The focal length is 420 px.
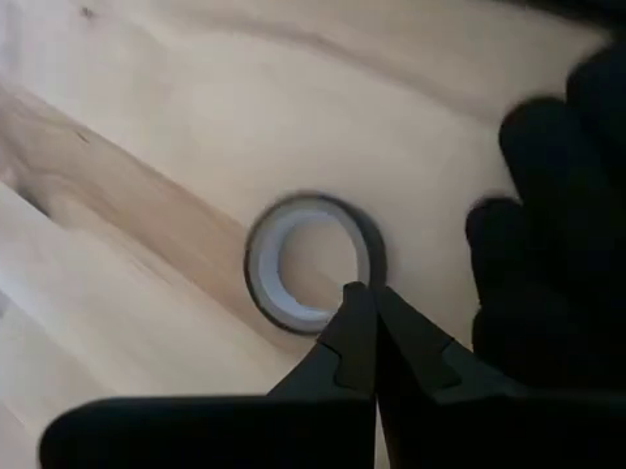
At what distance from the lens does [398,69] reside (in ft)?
0.417

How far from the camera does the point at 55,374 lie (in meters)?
0.186

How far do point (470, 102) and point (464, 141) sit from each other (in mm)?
11

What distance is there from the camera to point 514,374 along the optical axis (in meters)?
0.097

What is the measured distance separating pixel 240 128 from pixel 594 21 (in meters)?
0.109

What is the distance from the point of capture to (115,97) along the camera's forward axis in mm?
175

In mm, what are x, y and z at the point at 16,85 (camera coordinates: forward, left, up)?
(201, 136, 69)

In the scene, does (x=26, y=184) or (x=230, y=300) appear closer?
(x=230, y=300)

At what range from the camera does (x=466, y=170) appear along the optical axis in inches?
4.66

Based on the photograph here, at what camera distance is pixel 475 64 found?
11.8 cm

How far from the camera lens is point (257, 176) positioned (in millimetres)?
147

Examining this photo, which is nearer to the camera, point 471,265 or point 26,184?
point 471,265

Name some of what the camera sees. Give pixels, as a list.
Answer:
- small grey tape ring (309, 261)

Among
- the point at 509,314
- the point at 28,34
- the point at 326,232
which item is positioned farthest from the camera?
the point at 28,34

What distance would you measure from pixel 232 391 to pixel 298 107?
0.328 ft

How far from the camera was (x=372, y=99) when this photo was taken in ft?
0.427

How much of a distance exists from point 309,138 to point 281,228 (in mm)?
31

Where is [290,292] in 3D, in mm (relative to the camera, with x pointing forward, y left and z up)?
(140, 7, -19)
